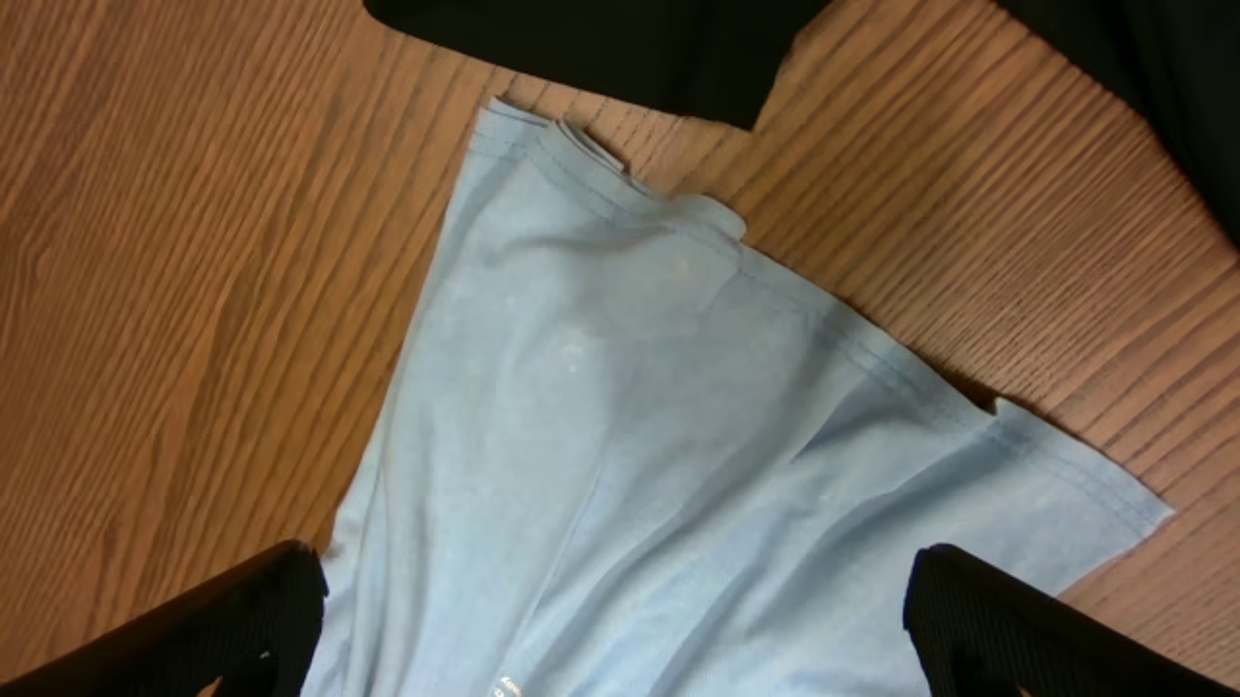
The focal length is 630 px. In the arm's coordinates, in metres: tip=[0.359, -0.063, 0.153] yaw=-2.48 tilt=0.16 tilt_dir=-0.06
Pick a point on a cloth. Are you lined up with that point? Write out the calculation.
Cloth: pixel (673, 461)
Where the gripper would land: (666, 308)
Offset right in the image ≈ 0.006 m
Offset up in the image ≈ -0.068 m
Image right, in the arm's axes = (cos(yaw), sin(yaw)) = (cos(-2.48), sin(-2.48)) = (-0.789, -0.614)
Image up, in the arm's axes = (-sin(yaw), cos(yaw)) = (0.614, -0.789)
Move = offset right × image right + offset up × image up = 0.006 × (-0.789, -0.614) + (-0.068) × (0.614, -0.789) = (-0.046, 0.050) m
New position = tip + move = (0.359, -0.063) + (-0.046, 0.050) = (0.313, -0.013) m
Length of the move = √((-0.046)² + 0.050²) = 0.068 m
Lined up (within 0.02 m)? 0.068 ≥ 0.02, so no
